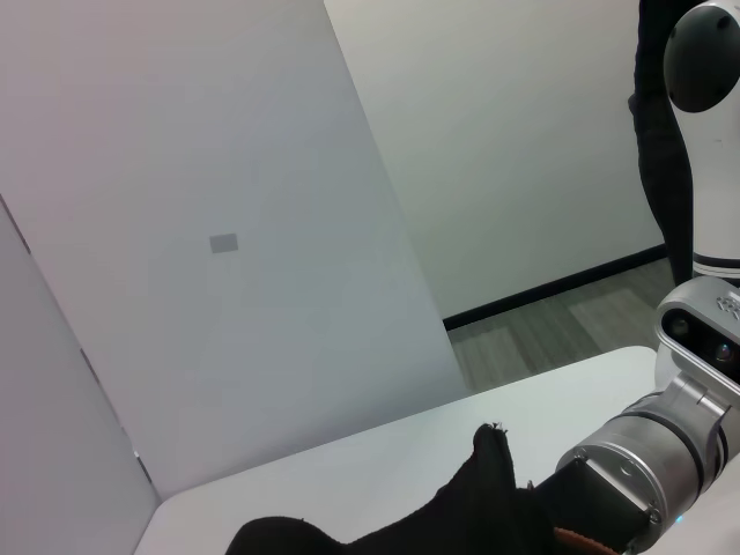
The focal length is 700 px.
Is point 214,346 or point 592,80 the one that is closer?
point 214,346

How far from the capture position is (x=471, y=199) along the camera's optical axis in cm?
250.4

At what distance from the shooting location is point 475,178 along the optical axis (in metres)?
2.482

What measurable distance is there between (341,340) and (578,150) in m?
1.890

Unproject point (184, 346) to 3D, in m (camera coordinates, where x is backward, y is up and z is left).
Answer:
(-0.825, -0.076, 0.208)

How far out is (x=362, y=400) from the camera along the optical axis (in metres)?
0.854

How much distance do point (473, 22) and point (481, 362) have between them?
1.138 meters

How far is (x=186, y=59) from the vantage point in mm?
740

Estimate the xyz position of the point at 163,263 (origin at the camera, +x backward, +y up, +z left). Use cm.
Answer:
(-79.7, 2.0, 22.4)

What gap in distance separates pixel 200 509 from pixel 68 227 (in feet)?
1.140

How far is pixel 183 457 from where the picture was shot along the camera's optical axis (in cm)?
86.2

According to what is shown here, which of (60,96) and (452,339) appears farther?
(452,339)

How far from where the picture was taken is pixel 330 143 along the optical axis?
0.772m

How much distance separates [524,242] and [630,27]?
0.788m

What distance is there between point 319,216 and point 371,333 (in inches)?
6.01

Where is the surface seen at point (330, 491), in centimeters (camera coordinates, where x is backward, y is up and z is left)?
(-73.4, -21.9, 3.3)

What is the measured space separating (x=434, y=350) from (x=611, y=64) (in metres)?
1.892

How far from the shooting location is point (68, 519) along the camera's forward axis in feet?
2.252

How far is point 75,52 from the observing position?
2.401 ft

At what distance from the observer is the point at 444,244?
8.377 feet

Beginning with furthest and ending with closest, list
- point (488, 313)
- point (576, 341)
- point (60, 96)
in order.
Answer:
point (488, 313) → point (576, 341) → point (60, 96)

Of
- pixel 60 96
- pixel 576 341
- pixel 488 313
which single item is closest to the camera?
pixel 60 96
